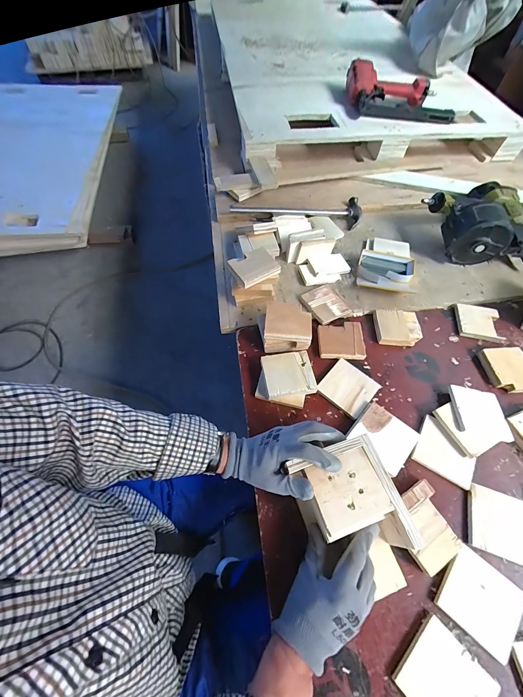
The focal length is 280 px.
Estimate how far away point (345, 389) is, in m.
0.531
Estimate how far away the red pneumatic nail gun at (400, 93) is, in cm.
89.4
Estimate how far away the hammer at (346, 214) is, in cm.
76.6
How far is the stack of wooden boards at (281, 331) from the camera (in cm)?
56.9
